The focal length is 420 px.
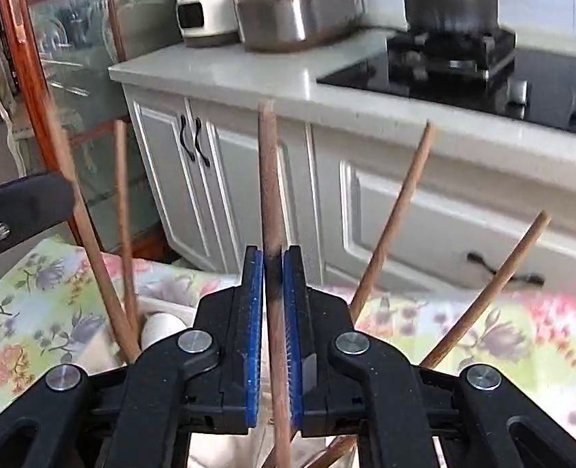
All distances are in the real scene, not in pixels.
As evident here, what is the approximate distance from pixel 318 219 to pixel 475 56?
425 millimetres

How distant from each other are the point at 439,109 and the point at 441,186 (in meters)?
0.112

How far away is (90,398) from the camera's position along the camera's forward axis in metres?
0.070

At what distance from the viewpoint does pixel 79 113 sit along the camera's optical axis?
127.0 cm

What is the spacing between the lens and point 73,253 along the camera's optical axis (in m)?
0.525

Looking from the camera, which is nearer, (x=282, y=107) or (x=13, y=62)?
(x=282, y=107)

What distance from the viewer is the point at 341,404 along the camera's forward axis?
0.073 meters

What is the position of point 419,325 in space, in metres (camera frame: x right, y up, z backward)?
(0.124, -0.089, -0.379)

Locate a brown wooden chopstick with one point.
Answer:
(273, 252)

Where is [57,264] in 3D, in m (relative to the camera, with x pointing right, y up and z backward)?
(-0.308, -0.053, -0.507)

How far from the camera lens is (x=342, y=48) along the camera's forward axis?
895mm

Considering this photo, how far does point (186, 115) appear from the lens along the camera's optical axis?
3.183 ft

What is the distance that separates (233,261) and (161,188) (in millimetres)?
354

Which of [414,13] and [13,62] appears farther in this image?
[13,62]

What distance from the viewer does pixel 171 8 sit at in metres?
1.368

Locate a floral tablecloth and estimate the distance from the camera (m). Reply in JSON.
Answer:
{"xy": [574, 362], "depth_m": 0.304}

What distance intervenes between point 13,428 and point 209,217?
1120mm

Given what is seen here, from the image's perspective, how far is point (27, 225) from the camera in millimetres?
126

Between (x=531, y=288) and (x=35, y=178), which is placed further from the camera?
(x=531, y=288)
